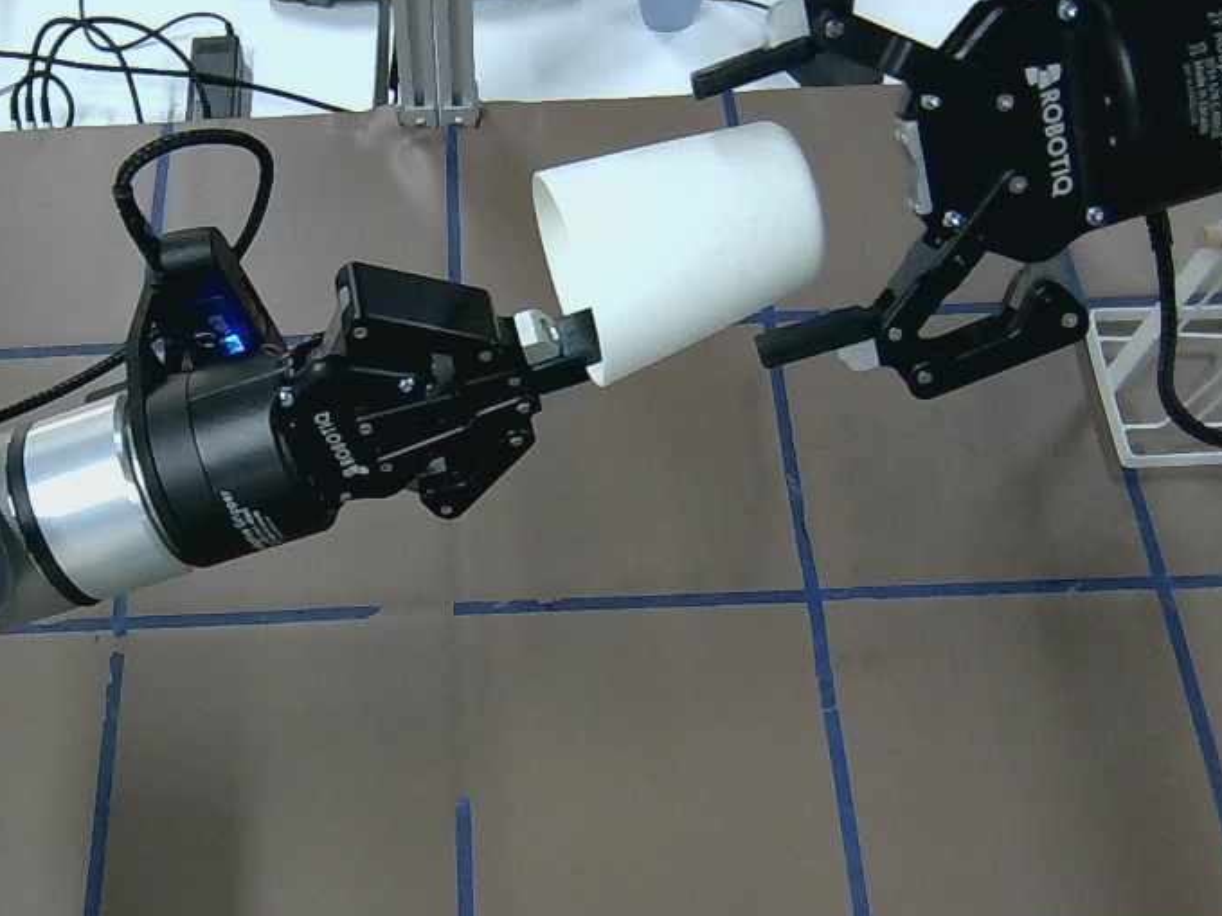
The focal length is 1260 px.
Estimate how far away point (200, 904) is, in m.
0.805
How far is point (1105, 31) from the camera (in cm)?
36.7
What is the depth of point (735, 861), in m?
0.802
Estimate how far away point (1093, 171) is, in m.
0.395
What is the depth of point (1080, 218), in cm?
40.4
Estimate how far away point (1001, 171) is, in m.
0.400
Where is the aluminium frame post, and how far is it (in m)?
(436, 22), 0.972 m
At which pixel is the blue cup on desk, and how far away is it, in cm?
(666, 6), 117.8 cm
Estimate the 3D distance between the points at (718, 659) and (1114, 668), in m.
0.260
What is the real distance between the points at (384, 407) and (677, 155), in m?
0.131
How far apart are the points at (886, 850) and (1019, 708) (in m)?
0.138
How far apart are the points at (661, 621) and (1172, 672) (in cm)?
33.7
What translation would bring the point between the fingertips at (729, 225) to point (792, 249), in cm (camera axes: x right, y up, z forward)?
1.7, -1.2, -1.5
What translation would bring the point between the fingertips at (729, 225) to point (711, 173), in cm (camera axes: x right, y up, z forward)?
-1.1, 1.0, -2.2
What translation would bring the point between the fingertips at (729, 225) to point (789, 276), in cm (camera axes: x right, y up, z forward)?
1.7, -2.0, -1.1
